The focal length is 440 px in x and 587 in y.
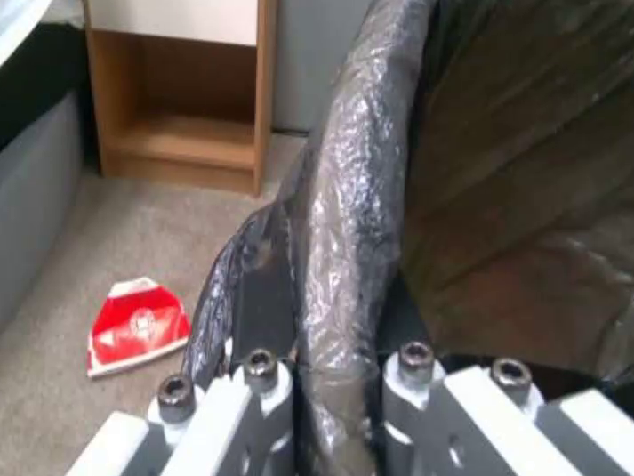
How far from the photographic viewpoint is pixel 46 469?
1.691ft

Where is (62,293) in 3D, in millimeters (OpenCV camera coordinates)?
(-454, 74, 733)

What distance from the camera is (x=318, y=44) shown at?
4.009 feet

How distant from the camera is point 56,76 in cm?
78.9

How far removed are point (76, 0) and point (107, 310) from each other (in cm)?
51.8

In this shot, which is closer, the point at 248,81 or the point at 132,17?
the point at 132,17

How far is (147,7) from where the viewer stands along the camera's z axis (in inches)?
34.00

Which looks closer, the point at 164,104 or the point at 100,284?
the point at 100,284

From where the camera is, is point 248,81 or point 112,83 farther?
point 248,81

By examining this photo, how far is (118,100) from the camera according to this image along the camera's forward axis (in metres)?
1.044

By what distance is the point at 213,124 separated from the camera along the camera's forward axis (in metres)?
1.166

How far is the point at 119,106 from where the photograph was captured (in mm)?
1055

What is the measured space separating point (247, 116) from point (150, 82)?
300 millimetres

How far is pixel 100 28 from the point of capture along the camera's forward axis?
0.883 meters

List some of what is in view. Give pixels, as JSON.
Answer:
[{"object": "dark bag", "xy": [518, 143]}]

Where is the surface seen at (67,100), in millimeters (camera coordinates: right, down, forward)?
(-512, -211, 845)

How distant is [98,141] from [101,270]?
0.325 metres

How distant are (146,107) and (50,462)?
0.829 metres
